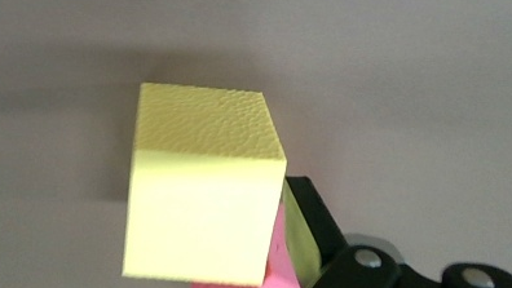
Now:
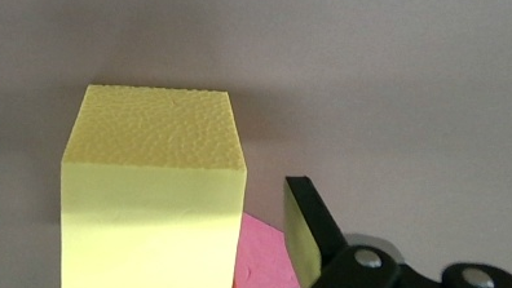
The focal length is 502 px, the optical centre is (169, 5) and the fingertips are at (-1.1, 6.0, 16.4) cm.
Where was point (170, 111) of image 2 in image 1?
[216, 108]
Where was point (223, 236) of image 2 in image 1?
[265, 213]
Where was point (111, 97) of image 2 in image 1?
[164, 94]
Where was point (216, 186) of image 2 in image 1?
[262, 173]
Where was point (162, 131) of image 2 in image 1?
[212, 125]
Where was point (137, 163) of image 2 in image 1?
[196, 152]
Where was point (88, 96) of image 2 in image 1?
[144, 92]
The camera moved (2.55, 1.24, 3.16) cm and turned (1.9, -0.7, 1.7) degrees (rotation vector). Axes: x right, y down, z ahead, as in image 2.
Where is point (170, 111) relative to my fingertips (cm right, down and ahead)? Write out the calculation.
Match in image 1: (216, 108)
Lens distortion: small
Without the rotation = (216, 108) rotated by (-1.9, 0.7, -1.7) degrees = (226, 124)
Parallax in x = 226 - 170 = 56 px
Pixels from centre = 226 - 169 = 57 px
Depth = (focal length * move right - pixels from centre * move ahead) / parallax = (502 * 2.55 - 57 * 3.16) / 56 = (1280.1 - 180.12) / 56 = 1099.98 / 56 = 19.6 cm
Right of the camera = (x - centre x) * depth / focal length = (170 - 169) * 19.6 / 502 = 0.0 cm
Down from the camera = (y - centre y) * depth / focal length = (111 - 5) * 19.6 / 502 = 4.1 cm
Offset = (right, down, depth) - fingertips = (0.0, 4.1, 19.6) - (-1.1, 6.0, 16.4) = (1.1, -1.9, 3.2) cm
Between the fingers? no
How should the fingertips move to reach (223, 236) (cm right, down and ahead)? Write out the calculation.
Match in image 1: (265, 213)
Lens distortion: small
Without the rotation = (265, 213) rotated by (-1.9, 0.7, -1.7) degrees = (279, 230)
Parallax in x = 279 - 223 = 56 px
Pixels from centre = 279 - 169 = 110 px
Depth = (focal length * move right - pixels from centre * move ahead) / parallax = (502 * 2.55 - 110 * 3.16) / 56 = (1280.1 - 347.6) / 56 = 932.5 / 56 = 16.7 cm
Right of the camera = (x - centre x) * depth / focal length = (223 - 169) * 16.7 / 502 = 1.8 cm
Down from the camera = (y - centre y) * depth / focal length = (236 - 5) * 16.7 / 502 = 7.7 cm
Offset = (right, down, depth) - fingertips = (1.8, 7.7, 16.7) - (-1.1, 6.0, 16.4) = (2.9, 1.7, 0.3) cm
Between the fingers? maybe
